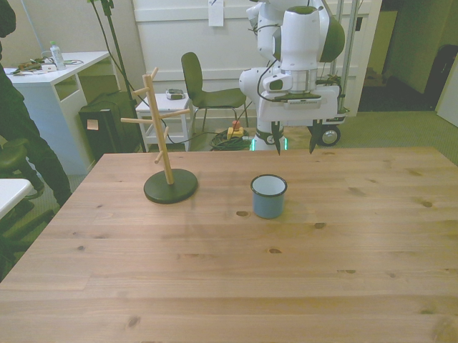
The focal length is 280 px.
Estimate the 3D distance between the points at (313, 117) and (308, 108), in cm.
2.7
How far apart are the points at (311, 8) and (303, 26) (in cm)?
4.6
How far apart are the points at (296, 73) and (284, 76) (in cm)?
3.2
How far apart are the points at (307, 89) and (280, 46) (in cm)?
12.7
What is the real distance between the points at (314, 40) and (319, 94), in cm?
12.7
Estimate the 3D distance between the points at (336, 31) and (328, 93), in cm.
15.1
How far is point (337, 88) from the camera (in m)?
0.683
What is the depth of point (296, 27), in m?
0.594
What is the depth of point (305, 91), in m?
0.652
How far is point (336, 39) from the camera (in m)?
0.673
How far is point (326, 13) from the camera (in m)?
0.720
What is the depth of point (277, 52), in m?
0.679
